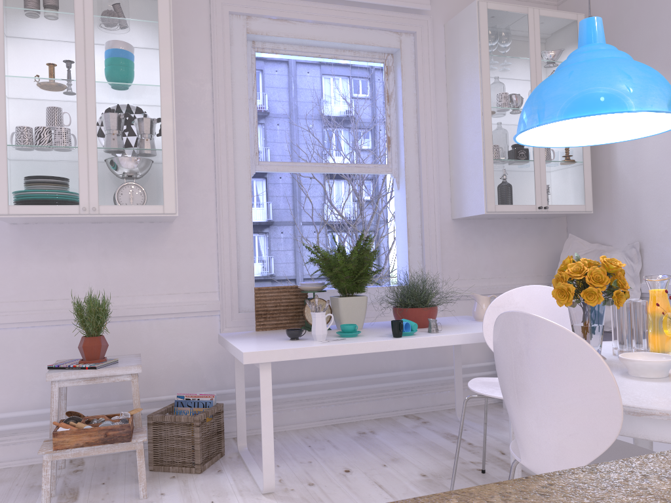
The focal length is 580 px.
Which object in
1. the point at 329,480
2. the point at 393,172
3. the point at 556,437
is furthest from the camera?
the point at 393,172

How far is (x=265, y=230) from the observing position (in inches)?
270

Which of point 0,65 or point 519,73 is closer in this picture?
point 0,65

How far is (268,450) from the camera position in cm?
245

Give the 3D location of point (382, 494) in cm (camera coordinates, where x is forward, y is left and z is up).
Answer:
(242, -20, -101)

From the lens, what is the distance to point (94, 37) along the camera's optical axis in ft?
9.21

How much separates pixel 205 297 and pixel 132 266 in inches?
17.2

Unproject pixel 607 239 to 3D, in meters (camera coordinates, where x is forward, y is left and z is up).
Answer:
(3.84, -1.80, 0.08)

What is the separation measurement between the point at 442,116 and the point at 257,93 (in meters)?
1.23

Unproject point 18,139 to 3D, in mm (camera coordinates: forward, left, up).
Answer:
(2687, 1465, 520)

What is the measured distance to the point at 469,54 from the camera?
363cm

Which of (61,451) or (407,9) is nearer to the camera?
(61,451)

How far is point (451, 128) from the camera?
12.7ft

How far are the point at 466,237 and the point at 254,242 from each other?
343cm

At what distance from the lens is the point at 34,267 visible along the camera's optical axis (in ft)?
10.0

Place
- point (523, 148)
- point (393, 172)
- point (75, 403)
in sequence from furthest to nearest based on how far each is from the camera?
point (393, 172) → point (523, 148) → point (75, 403)

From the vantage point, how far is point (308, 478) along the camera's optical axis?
2633 mm

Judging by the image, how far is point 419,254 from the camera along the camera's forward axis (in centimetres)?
383

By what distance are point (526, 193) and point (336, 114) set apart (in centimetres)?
131

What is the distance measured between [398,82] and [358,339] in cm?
198

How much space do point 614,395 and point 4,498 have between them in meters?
2.53

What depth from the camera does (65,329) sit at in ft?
10.1

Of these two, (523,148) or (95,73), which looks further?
(523,148)
